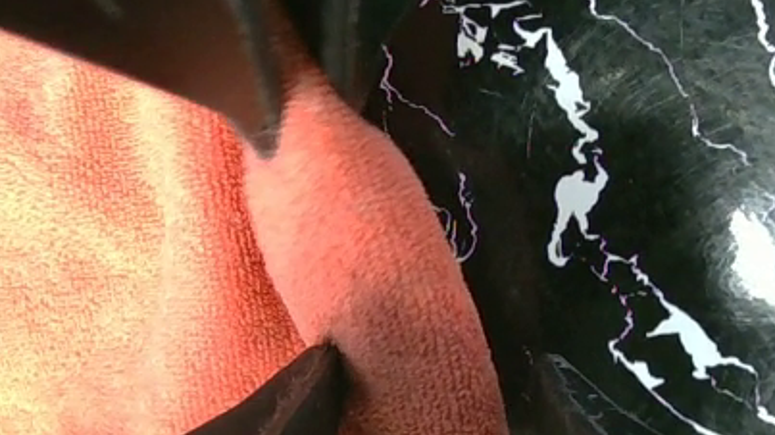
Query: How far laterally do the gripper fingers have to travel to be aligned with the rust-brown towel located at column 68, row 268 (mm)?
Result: About 89mm to the left, I think.
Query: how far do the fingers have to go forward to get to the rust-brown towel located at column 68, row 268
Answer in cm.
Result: 4cm.
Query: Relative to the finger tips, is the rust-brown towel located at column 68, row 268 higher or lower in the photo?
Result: The rust-brown towel located at column 68, row 268 is higher in the photo.
